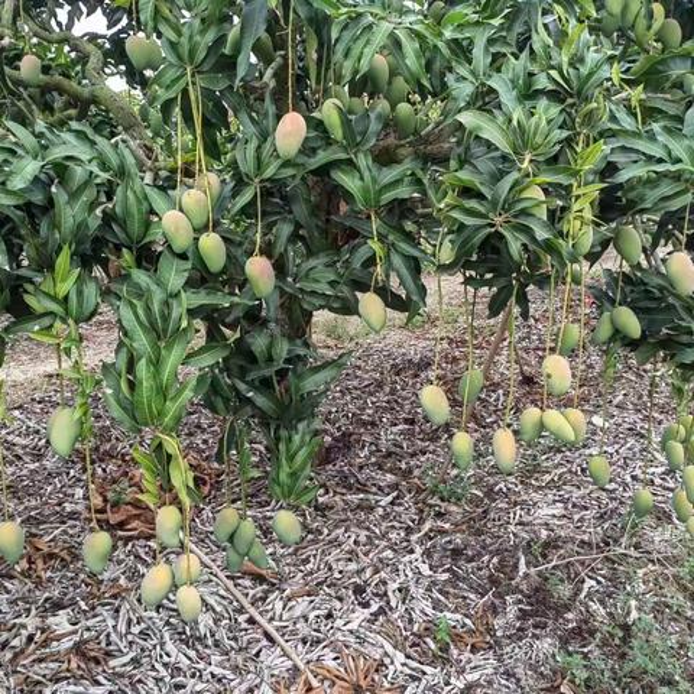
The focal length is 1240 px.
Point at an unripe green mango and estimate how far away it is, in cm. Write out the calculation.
Pixel: (64, 431)
Edges: (62, 457), (65, 408)
Span in the image = √((65 - 62)² + (457 - 408)²) = 49 px
Real span ≈ 9.8 cm
Depth = focal length · real span / span in the image = 1240 · 9.8 / 49 = 248.0 cm
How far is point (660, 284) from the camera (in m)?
2.806
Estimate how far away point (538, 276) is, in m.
2.629
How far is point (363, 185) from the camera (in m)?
2.658
